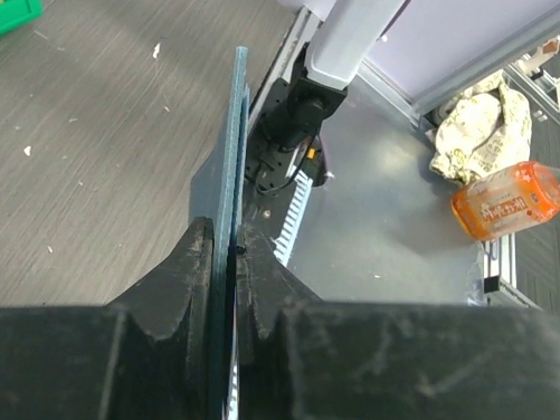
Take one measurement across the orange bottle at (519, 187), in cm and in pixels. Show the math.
True span ≈ 9.7 cm
Edge pixels: (511, 167), (533, 224)
Span in the image = sqrt((533 - 511)^2 + (224 - 167)^2) = 61 px
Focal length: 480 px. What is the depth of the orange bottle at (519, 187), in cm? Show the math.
Depth = focal length * true span / span in the image = 480 * 9.7 / 61 = 76.3 cm
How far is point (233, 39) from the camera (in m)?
0.741
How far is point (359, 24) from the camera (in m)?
0.497
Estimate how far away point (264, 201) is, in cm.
63.3
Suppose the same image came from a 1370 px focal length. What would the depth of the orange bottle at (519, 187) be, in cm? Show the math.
Depth = focal length * true span / span in the image = 1370 * 9.7 / 61 = 217.9 cm
